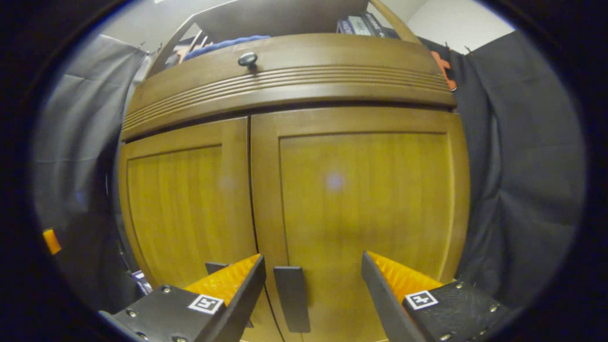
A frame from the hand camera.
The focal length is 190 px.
The point at (288, 222) is how far from the camera?
a) 106.2 centimetres
b) 58.8 centimetres
c) 32.5 centimetres
d) 18.0 centimetres
Answer: d) 18.0 centimetres
In three-dimensional space, how far apart are the point at (288, 222) and the point at (163, 227)?
a) 4.2 centimetres
b) 8.8 centimetres
c) 18.7 centimetres
d) 39.5 centimetres
Answer: c) 18.7 centimetres
What distance is the point at (350, 79) from the camera at?
a) 39.3 centimetres
b) 86.1 centimetres
c) 17.9 centimetres
Answer: c) 17.9 centimetres
please estimate depth for the point at (403, 125)
a) 17.2 centimetres
b) 33.9 centimetres
Answer: a) 17.2 centimetres
How much distance lies between the point at (403, 125) and the point at (350, 79), point to point?
a) 5.5 centimetres
b) 8.3 centimetres
Answer: b) 8.3 centimetres
What's the distance from my viewpoint to the point at (351, 171)?
a) 17.7 centimetres
b) 33.2 centimetres
Answer: a) 17.7 centimetres
Is the point at (163, 227) less than 10 centimetres out from the lens?
a) Yes
b) No
Answer: b) No
How far is the point at (434, 219) from me, looking through this camera?
a) 8.2 centimetres
b) 16.4 centimetres
Answer: b) 16.4 centimetres
